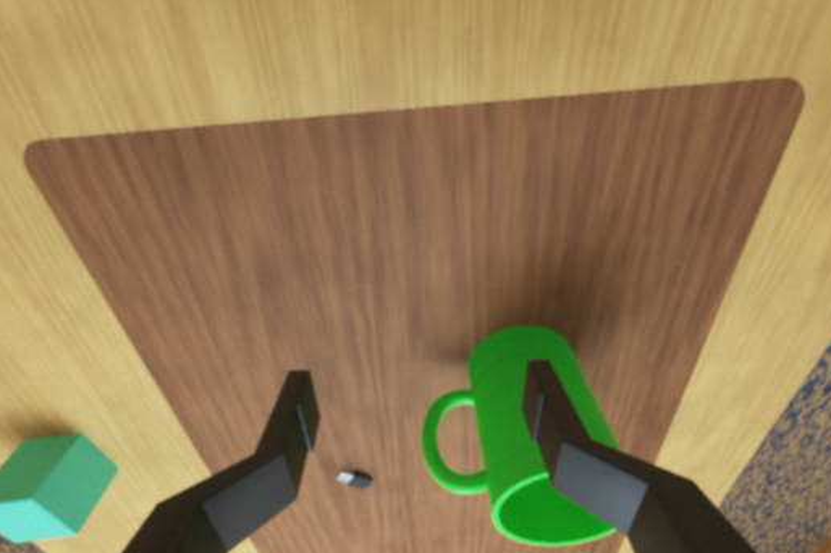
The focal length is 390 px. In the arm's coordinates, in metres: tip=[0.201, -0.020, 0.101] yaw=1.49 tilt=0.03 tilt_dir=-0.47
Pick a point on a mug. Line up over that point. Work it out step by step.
Mug: pixel (511, 440)
Going straight down, the gripper lands at: (414, 233)
Gap right in the image ≈ 0.048 m
Gap up in the image ≈ -0.087 m
Image right, in the arm's axes = (cos(yaw), sin(yaw)) = (cos(1.49), sin(1.49)) = (0.081, 0.997)
Image up, in the arm's axes = (-sin(yaw), cos(yaw)) = (-0.997, 0.081)
Move = gap right × image right + gap up × image up = 0.048 × (0.081, 0.997) + (-0.087) × (-0.997, 0.081) = (0.091, 0.041) m
Goal = tip + move = (0.201, -0.020) + (0.091, 0.041) = (0.292, 0.021) m
Length of the move = √(0.091² + 0.041²) = 0.100 m
Lined up already (within 0.02 m)? 0.100 ≥ 0.02, so no
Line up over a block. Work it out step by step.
Block: pixel (44, 489)
Going straight down, the gripper lands at: (414, 233)
Gap right in the image ≈ -0.286 m
Gap up in the image ≈ -0.180 m
Image right, in the arm's axes = (cos(yaw), sin(yaw)) = (cos(1.49), sin(1.49)) = (0.081, 0.997)
Image up, in the arm's axes = (-sin(yaw), cos(yaw)) = (-0.997, 0.081)
Move = gap right × image right + gap up × image up = -0.286 × (0.081, 0.997) + (-0.180) × (-0.997, 0.081) = (0.156, -0.300) m
Goal = tip + move = (0.201, -0.020) + (0.156, -0.300) = (0.357, -0.320) m
Length of the move = √(0.156² + (-0.300)²) = 0.338 m
Lined up already (within 0.02 m)? 0.338 ≥ 0.02, so no
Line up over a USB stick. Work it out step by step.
USB stick: pixel (356, 477)
Going straight down, the gripper lands at: (414, 233)
Gap right in the image ≈ -0.063 m
Gap up in the image ≈ -0.245 m
Image right, in the arm's axes = (cos(yaw), sin(yaw)) = (cos(1.49), sin(1.49)) = (0.081, 0.997)
Image up, in the arm's axes = (-sin(yaw), cos(yaw)) = (-0.997, 0.081)
Move = gap right × image right + gap up × image up = -0.063 × (0.081, 0.997) + (-0.245) × (-0.997, 0.081) = (0.239, -0.083) m
Goal = tip + move = (0.201, -0.020) + (0.239, -0.083) = (0.440, -0.103) m
Length of the move = √(0.239² + (-0.083)²) = 0.253 m
Lined up already (within 0.02 m)? 0.253 ≥ 0.02, so no
